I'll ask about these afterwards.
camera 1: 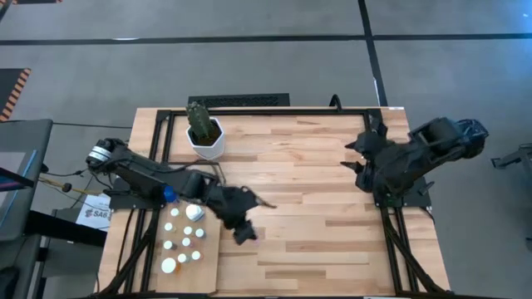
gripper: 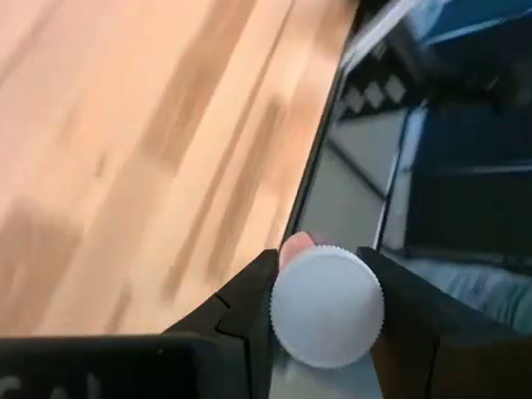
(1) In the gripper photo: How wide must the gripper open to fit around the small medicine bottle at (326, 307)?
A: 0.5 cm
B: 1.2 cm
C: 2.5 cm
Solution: C
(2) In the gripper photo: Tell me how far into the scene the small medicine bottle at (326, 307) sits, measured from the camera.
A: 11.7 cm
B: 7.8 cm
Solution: B
